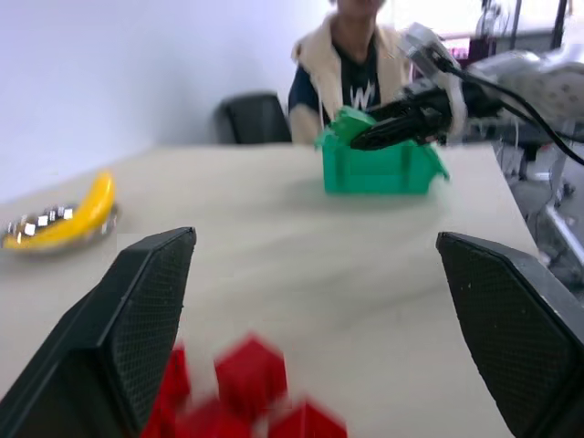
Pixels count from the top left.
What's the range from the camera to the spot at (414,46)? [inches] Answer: 13.7 in
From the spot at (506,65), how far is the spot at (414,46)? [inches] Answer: 3.6 in
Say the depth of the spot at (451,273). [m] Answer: 0.095 m
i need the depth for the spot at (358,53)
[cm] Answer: 91.6 cm
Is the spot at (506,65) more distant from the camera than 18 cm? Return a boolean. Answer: True
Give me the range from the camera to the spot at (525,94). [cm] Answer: 33.4 cm
